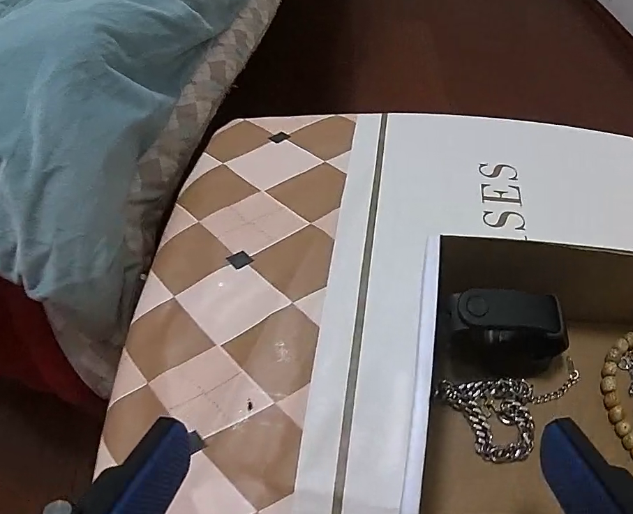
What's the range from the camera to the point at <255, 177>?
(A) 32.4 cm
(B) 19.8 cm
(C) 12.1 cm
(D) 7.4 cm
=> (A)
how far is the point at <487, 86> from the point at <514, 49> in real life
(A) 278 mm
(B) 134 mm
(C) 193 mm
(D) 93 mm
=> (A)
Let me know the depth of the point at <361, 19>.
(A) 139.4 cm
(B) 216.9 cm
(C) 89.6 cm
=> (A)
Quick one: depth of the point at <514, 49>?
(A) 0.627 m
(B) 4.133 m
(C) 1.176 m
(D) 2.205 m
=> (C)
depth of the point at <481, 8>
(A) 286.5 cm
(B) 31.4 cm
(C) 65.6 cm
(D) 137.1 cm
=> (D)
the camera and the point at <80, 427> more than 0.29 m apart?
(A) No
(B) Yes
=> (B)
